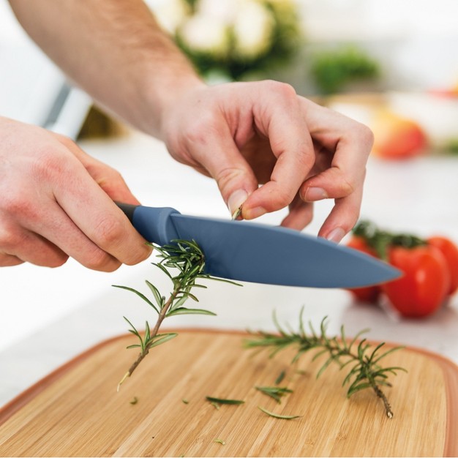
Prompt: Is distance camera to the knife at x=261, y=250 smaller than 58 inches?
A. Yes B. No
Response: A

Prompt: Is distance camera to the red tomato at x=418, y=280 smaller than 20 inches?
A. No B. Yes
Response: A

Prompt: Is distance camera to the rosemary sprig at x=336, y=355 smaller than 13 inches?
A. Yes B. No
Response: B

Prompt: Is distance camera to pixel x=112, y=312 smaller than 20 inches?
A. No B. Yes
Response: A

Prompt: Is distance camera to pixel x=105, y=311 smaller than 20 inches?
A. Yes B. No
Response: B

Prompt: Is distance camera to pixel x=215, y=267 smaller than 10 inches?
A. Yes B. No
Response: B

